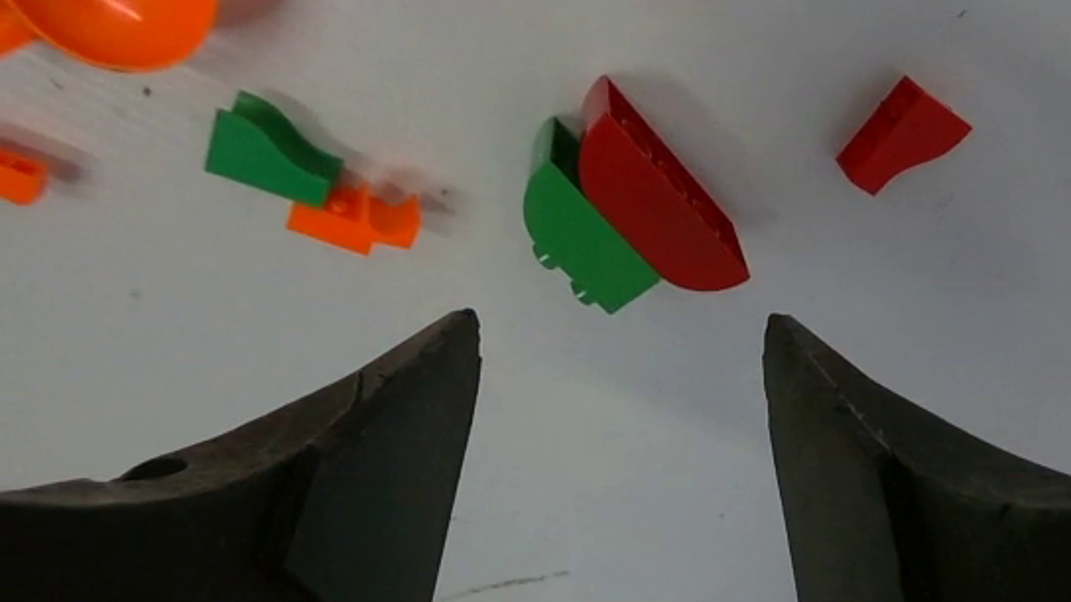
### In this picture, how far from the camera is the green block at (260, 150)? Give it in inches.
The estimated depth of the green block at (260, 150) from the camera is 8.1 in.

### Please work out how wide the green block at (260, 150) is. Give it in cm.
The green block at (260, 150) measures 2.1 cm across.

